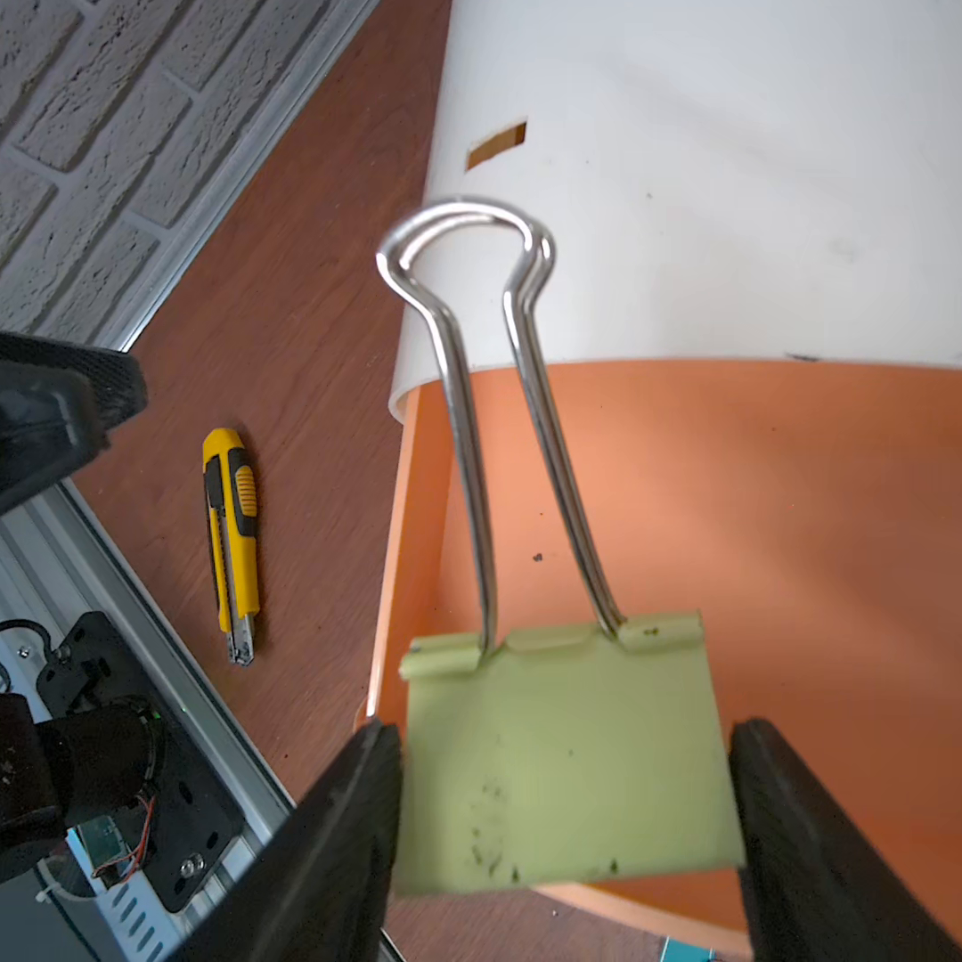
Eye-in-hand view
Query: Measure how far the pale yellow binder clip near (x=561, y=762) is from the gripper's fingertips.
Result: Something like 0.4 in.
